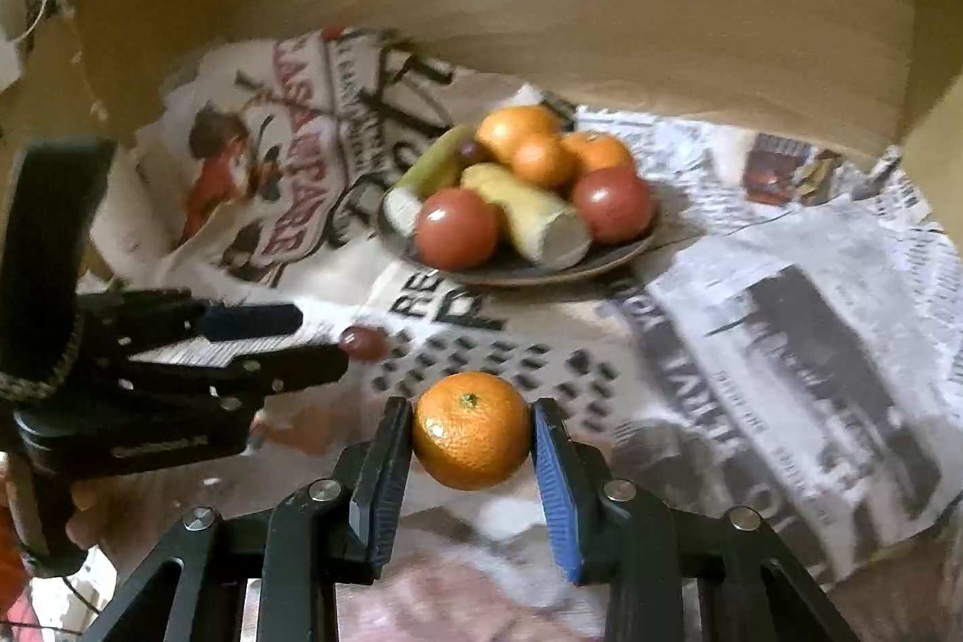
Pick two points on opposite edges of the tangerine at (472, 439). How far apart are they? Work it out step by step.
Real size ≈ 3.4 cm
Edges: (468, 371), (475, 490)
Size in pixels = √((475 − 468)² + (490 − 371)²) = 119 px
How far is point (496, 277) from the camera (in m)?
0.218
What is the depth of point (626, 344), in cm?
20.0
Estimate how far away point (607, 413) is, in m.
0.177
